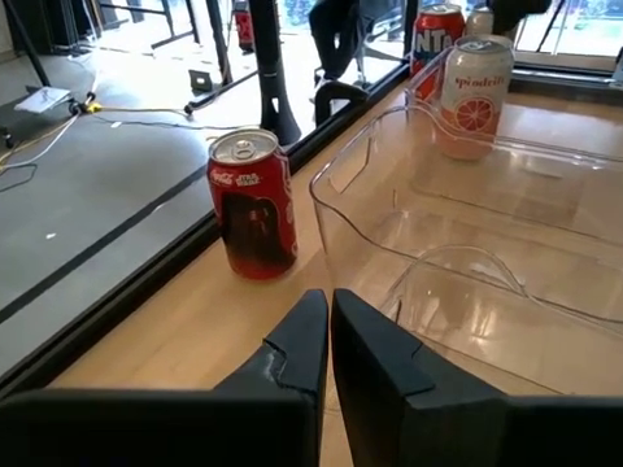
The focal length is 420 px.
[request] Give the true size of the red cola can along its longest axis.
[reply] 12.8 centimeters.
[request] What is the distance between the camera and the red cola can?
[reply] 32.2 centimeters.
[request] What's the minimum gripper opening that fits around the red cola can?
[reply] 6.1 centimeters.
